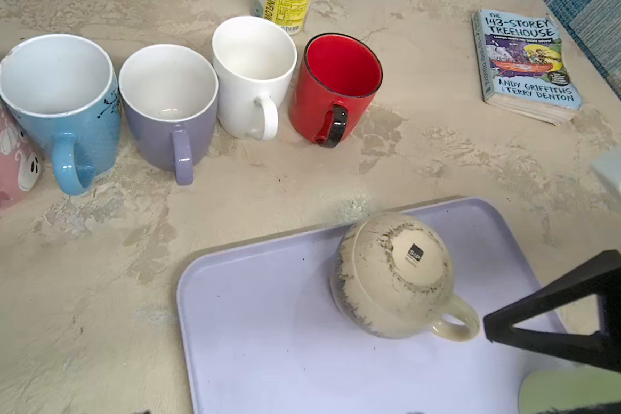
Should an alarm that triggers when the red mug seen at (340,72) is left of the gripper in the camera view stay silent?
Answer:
yes
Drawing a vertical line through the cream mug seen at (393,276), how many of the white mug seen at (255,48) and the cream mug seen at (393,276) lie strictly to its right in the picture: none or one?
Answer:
none
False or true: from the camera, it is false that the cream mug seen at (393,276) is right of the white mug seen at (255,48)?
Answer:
false
